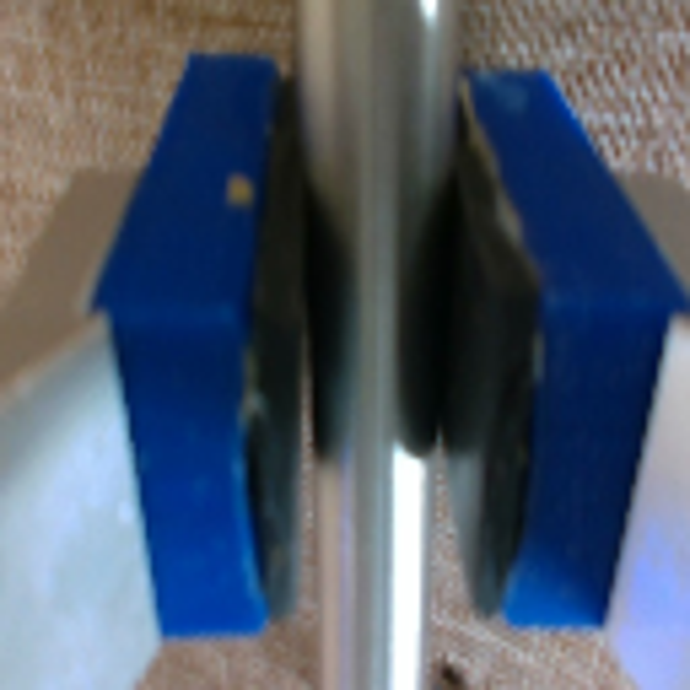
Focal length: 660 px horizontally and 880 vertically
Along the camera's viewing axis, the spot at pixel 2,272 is 6.3 inches out.
